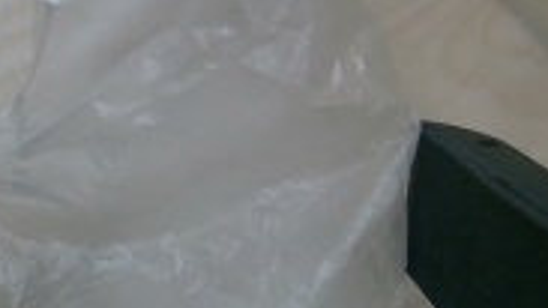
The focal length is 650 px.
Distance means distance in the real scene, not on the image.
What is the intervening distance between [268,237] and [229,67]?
0.04 meters

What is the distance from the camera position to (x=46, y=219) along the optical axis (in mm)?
106

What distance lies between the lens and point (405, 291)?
4.31 inches

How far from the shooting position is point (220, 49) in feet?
0.43

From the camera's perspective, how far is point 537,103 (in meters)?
0.15

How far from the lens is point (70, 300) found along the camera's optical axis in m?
0.10

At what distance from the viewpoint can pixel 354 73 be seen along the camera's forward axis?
5.16 inches

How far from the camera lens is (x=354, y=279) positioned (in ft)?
0.34

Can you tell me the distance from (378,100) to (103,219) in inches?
2.21

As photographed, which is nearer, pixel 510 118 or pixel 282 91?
pixel 282 91

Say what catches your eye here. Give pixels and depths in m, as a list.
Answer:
- bag (184, 207): 0.111 m

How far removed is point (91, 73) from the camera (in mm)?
125

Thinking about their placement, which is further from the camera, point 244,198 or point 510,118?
point 510,118

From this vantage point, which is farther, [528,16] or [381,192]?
[528,16]

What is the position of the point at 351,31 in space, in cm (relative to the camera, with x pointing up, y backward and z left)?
(2.5, -13.9, -1.5)

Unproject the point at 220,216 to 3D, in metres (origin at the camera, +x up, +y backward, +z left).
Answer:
(-0.011, -0.110, 0.009)

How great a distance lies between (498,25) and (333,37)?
4.5 centimetres
